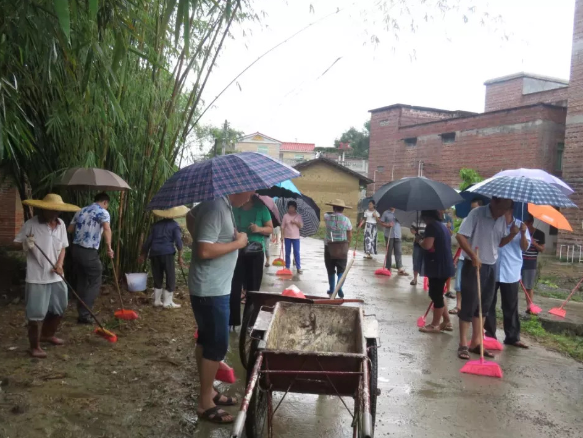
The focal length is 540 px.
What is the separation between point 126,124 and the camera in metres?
6.80

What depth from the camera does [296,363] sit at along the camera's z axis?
2.93 meters

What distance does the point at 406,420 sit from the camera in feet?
12.3

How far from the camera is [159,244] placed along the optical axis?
679cm

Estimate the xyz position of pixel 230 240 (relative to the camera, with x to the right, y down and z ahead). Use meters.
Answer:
(-0.41, 0.15, 3.53)

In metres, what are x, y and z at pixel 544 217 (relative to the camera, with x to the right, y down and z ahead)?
(3.25, -0.02, 6.98)

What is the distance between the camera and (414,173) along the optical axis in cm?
2677

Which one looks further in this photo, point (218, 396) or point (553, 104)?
point (553, 104)

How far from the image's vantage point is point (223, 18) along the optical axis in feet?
18.1

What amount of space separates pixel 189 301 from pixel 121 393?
12.0 ft

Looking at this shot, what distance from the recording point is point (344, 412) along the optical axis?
389 centimetres

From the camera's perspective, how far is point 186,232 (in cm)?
1778

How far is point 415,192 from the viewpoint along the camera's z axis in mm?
6456

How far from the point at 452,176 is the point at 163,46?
2005cm

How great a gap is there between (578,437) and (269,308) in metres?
2.28

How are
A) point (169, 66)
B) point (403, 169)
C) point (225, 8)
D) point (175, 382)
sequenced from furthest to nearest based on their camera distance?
point (403, 169) → point (169, 66) → point (175, 382) → point (225, 8)

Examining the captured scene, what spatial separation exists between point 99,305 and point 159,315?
93cm

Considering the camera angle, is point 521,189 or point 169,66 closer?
point 521,189

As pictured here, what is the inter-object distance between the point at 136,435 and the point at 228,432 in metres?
0.60

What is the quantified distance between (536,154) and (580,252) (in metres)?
4.31

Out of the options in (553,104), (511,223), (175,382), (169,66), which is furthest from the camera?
(553,104)

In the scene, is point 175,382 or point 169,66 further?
point 169,66

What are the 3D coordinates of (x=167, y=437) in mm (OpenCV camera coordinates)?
(-809, 1427, 3454)
